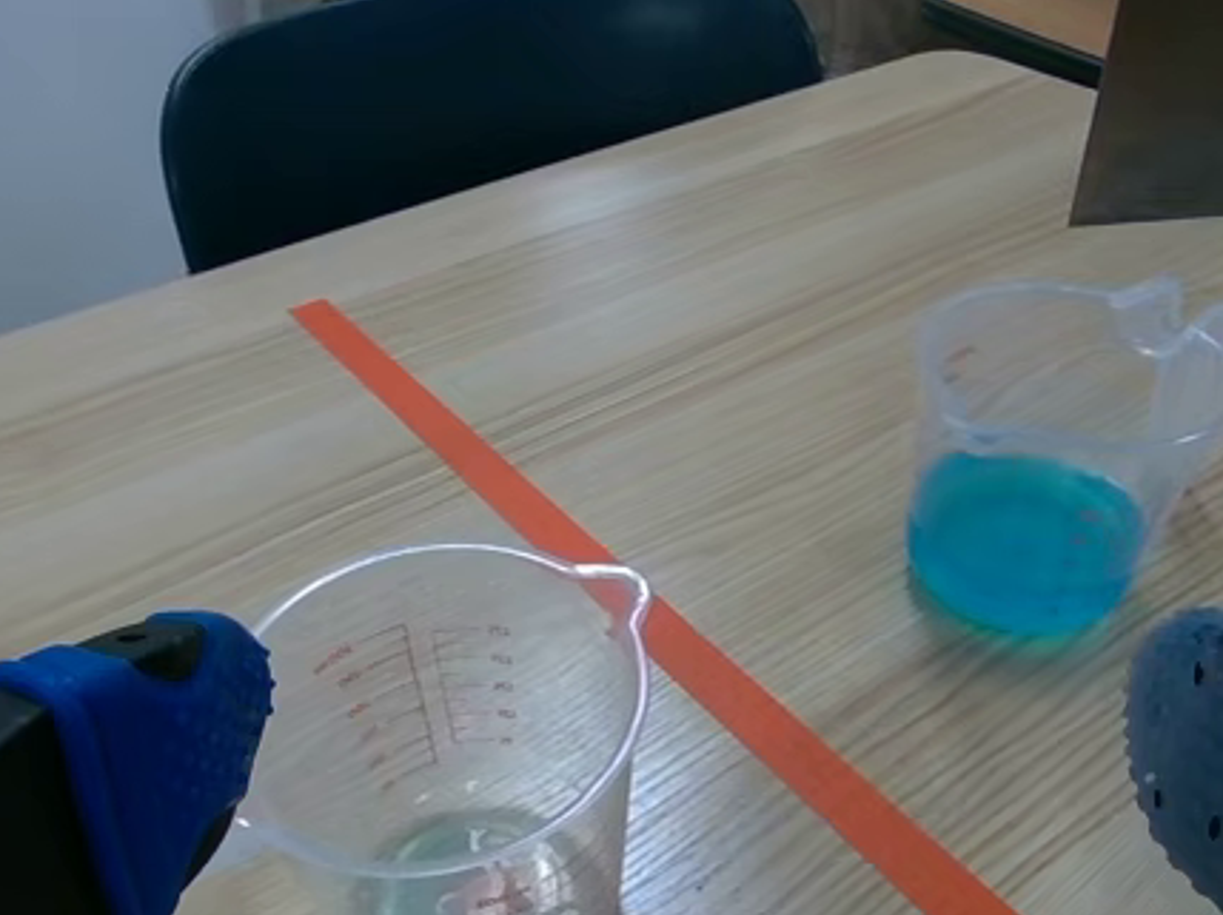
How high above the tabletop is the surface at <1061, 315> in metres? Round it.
0.08
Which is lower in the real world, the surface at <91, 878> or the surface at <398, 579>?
surface at <398, 579>
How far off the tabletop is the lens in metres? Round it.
0.27
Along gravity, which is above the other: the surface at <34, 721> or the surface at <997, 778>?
surface at <34, 721>
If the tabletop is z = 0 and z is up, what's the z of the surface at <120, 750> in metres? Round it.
0.20
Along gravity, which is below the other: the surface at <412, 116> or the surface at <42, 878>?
surface at <412, 116>
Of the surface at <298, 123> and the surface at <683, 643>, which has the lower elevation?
surface at <683, 643>
